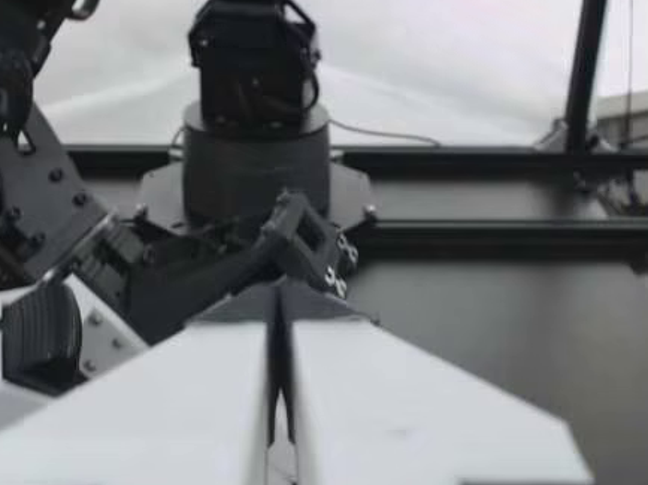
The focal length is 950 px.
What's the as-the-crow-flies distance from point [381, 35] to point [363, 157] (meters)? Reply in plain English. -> My estimate is 0.175 meters.
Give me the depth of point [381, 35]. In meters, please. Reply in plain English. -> Somewhere near 1.012 meters.
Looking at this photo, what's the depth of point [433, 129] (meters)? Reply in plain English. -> Point [433, 129] sits about 0.995 meters away.
